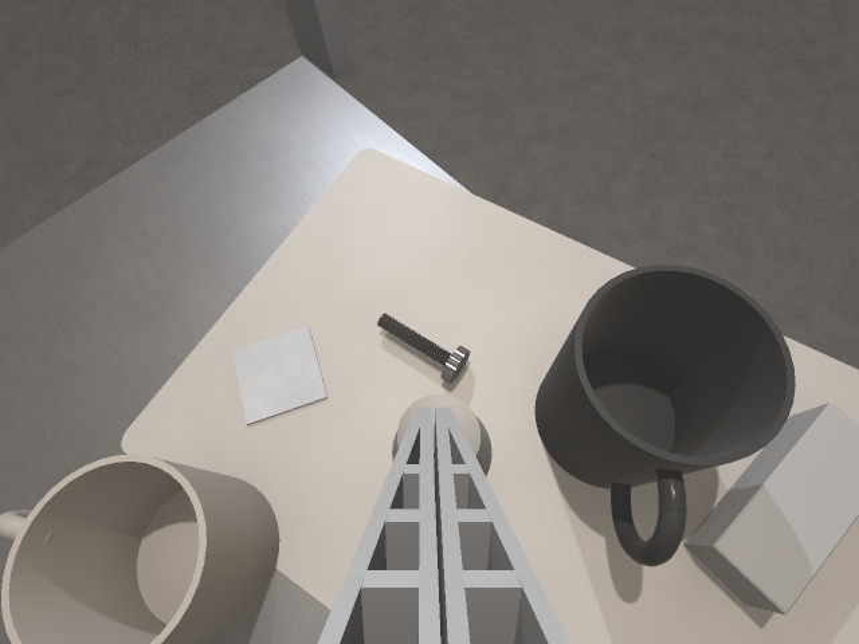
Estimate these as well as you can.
Along the gripper frame's vertical axis, how far is the mug at 137,556 from where the gripper points? In inches, please.

down by 6.4

How far must the arm move sideways so the gripper is aligned with the tile at 278,374? In inches, please.

left by 3.8

Which gripper-frame move puts the fingers right at the block at 785,511? In inches, please.

right by 6.9, then down by 4.5, then forward by 3.4

Distance the end effector must still advance to come level with the mug at 665,389? In inches, please.

6.3

How far is the mug at 665,389 laterally from where the fingertips are? In inches, please.

right by 5.7

Is it a move to the right to line the TCP up with the mug at 137,556? Return a boolean.

false

In the wrist view, how should the gripper be shifted to sit in line with point 816,545? In inches, please.

right by 7.3, then down by 4.9

Between the bolt at 423,345 and point 576,372, which sits closer to the tool tip?

point 576,372

